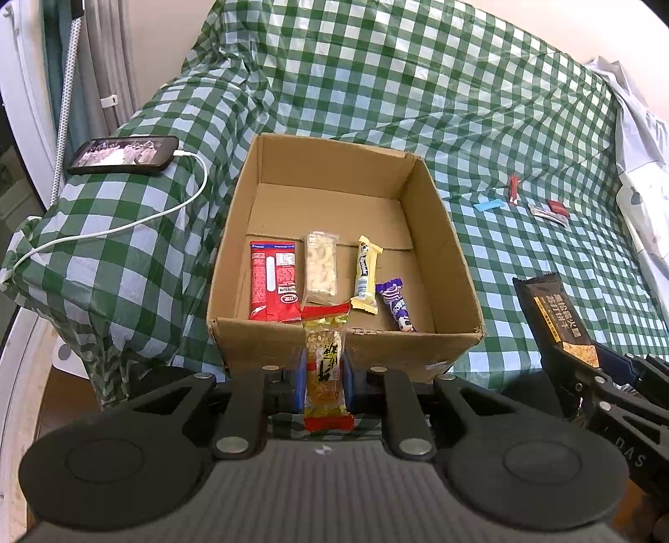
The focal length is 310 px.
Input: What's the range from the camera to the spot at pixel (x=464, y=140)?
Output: 63.9 centimeters.
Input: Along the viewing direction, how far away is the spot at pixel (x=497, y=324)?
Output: 43.6 centimeters.
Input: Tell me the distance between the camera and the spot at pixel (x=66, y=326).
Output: 24.6 centimeters.
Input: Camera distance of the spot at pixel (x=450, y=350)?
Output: 30.2 centimeters.
